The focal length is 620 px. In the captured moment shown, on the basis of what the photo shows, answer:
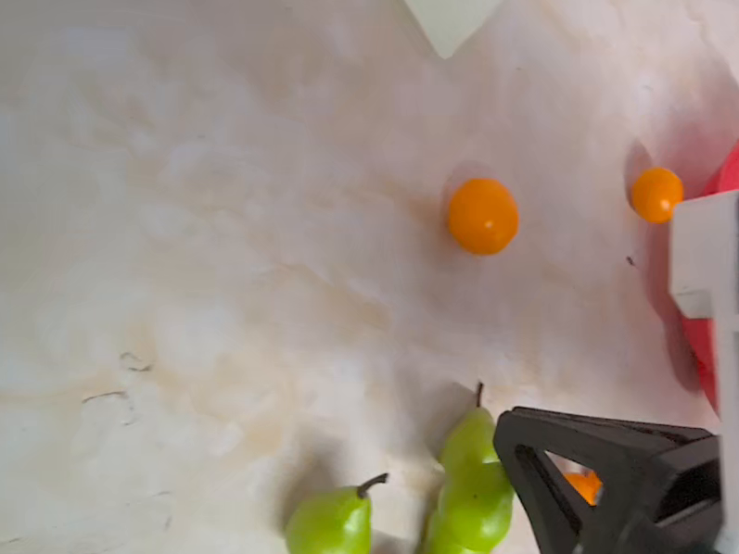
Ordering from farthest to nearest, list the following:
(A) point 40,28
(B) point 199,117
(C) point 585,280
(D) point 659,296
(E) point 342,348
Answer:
(D) point 659,296 → (C) point 585,280 → (E) point 342,348 → (B) point 199,117 → (A) point 40,28

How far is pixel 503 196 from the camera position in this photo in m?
0.281

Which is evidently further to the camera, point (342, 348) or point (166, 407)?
point (342, 348)

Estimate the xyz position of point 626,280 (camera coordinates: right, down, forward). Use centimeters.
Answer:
(16.8, 0.1, 38.3)

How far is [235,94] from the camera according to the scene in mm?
244

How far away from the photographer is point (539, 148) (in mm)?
338

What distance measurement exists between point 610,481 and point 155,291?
15.6 cm

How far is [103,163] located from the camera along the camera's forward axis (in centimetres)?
22.0

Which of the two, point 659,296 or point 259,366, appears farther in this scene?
point 659,296

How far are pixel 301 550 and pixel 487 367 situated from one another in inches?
4.92

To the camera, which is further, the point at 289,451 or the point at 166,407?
the point at 289,451

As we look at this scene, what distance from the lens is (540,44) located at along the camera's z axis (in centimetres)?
34.1

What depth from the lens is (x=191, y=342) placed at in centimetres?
23.0

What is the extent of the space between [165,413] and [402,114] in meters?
0.150

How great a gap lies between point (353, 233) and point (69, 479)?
0.415 feet

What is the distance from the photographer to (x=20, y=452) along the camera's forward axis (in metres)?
0.203

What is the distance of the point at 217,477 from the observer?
0.232 m

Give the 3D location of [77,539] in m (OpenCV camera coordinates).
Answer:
(-0.086, 0.076, 0.208)

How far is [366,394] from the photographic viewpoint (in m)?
0.267

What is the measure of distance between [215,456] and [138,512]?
0.028m

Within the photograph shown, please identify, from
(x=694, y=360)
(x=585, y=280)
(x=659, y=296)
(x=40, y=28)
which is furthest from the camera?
(x=694, y=360)

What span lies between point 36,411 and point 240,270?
0.073m

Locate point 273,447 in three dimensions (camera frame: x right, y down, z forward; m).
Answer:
(-0.034, 0.061, 0.243)
